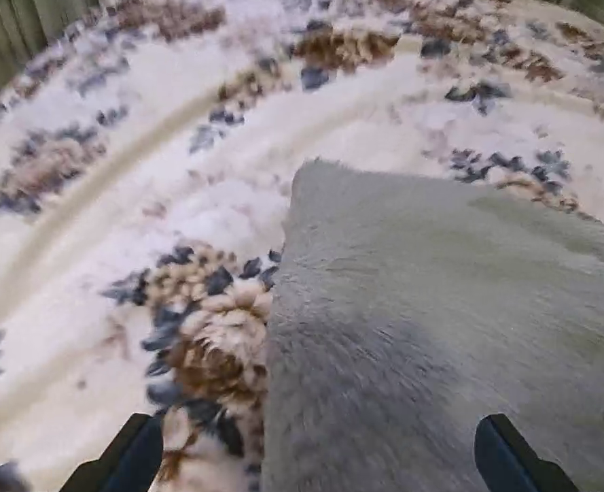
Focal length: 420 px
Euclidean distance the bed at pixel <56, 219> to the grey fluffy pants at pixel <456, 335>:
15.4 inches
nearest to cam (the grey fluffy pants at pixel <456, 335>|the bed at pixel <56, 219>):
the grey fluffy pants
nearer of the surface at <503, 358> and the surface at <56, 70>:
the surface at <503, 358>
